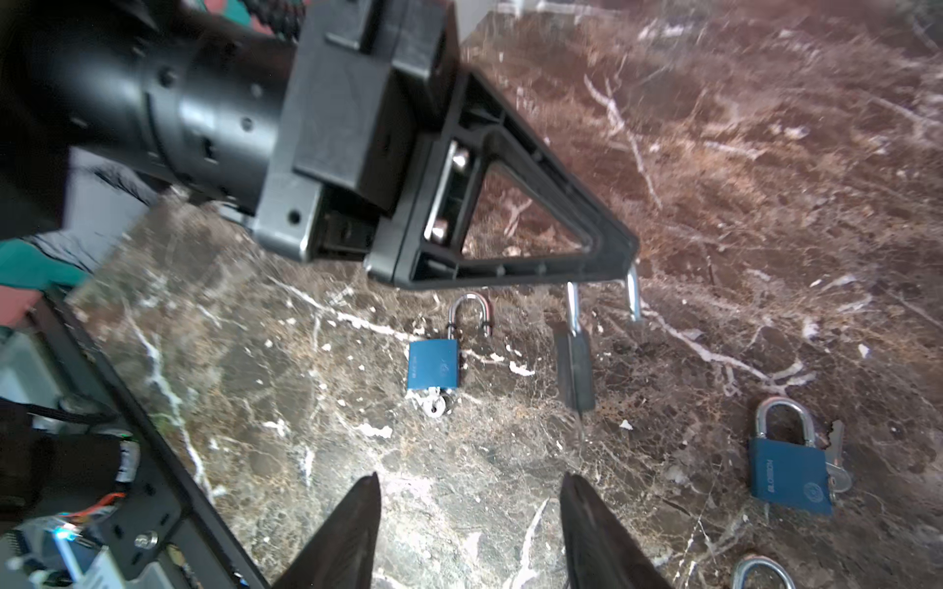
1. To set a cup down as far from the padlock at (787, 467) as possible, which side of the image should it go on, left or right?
left
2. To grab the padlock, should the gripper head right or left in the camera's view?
right
